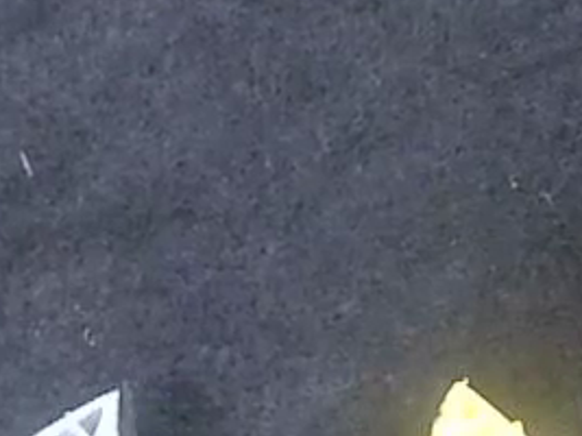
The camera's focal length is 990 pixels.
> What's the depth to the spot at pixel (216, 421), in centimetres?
Roughly 13.5 cm.
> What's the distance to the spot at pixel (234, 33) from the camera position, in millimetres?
About 133 mm.
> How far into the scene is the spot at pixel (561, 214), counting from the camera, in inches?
That's 5.7 in.
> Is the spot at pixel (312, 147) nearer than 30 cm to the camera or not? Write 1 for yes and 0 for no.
1
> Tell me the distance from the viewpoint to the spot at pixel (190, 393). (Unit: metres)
It's roughly 0.134 m from the lens.
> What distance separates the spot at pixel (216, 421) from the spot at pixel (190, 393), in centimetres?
Somewhere around 0.5 cm.
